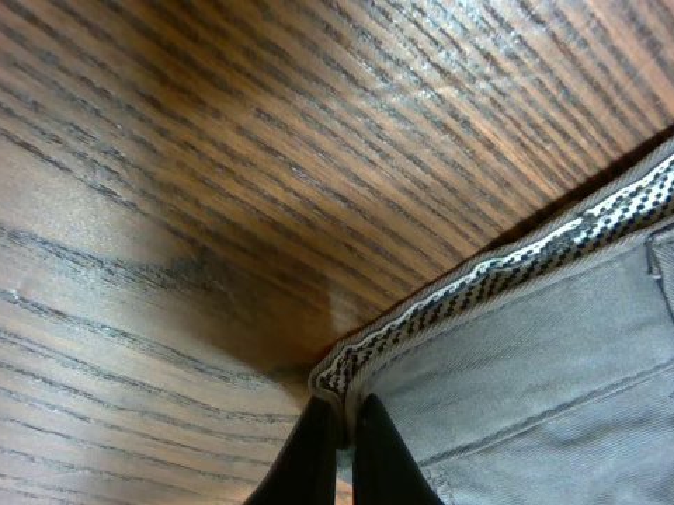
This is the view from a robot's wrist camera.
The scene depth at point (17, 331) is 7.8 cm.
The scene depth at point (166, 349) is 8.4 cm.
The scene depth at point (305, 201) is 7.2 cm.
The scene depth at point (430, 112) is 6.7 cm.
